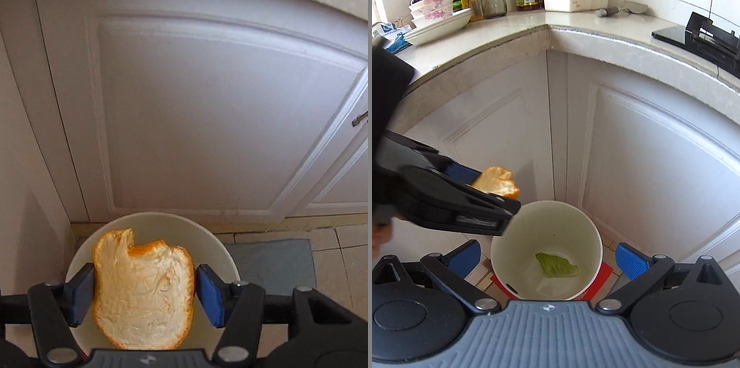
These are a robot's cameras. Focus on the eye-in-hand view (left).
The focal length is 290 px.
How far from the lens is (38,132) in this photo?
47.1cm

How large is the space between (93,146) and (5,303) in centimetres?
47.3

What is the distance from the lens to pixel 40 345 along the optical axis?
57 mm

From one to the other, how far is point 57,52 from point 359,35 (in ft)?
1.434

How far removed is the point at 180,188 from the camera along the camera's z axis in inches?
26.75

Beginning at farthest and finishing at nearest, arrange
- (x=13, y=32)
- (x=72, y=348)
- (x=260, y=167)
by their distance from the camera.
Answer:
(x=260, y=167) → (x=13, y=32) → (x=72, y=348)

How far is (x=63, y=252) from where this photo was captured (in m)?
0.667

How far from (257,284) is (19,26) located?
2.932 feet

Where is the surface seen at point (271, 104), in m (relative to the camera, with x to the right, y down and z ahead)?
(0.149, -0.134, 0.466)

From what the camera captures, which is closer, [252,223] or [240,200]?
[240,200]

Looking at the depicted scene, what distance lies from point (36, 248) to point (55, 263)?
13.5cm

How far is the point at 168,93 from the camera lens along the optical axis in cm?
43.4

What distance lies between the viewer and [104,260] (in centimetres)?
13.2

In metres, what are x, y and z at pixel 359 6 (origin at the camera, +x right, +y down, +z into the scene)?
(0.224, -0.219, 0.260)

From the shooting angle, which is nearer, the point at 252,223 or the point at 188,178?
the point at 188,178

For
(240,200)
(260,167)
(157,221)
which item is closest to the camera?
(157,221)

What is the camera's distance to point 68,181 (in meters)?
0.615

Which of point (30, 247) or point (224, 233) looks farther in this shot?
point (224, 233)

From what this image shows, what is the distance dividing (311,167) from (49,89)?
22.28 inches

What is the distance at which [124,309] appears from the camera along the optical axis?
4.82 inches

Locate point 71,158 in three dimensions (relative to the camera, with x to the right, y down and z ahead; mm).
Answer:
(-223, -52, 548)

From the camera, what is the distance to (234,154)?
22.80 inches
